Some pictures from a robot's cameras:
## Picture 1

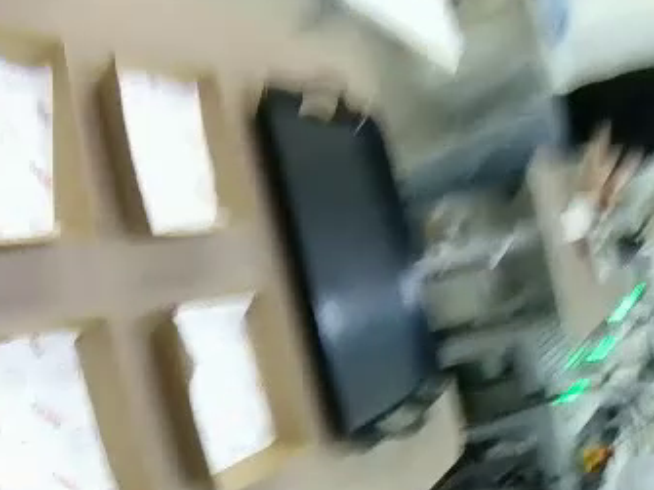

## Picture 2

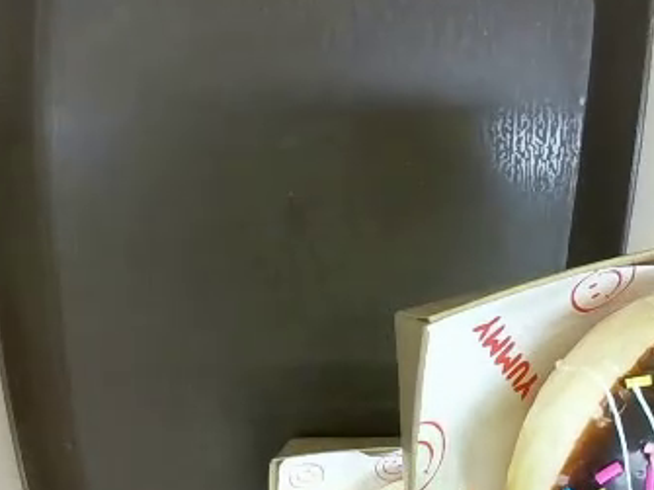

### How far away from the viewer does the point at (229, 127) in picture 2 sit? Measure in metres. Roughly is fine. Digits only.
0.3

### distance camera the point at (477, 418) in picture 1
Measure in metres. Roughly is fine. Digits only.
2.2

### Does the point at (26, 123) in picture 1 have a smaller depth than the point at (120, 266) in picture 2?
no

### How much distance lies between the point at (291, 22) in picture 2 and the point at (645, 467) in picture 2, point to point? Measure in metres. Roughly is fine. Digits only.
0.2

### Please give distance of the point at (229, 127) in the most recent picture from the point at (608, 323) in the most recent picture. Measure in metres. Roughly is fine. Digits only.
0.2

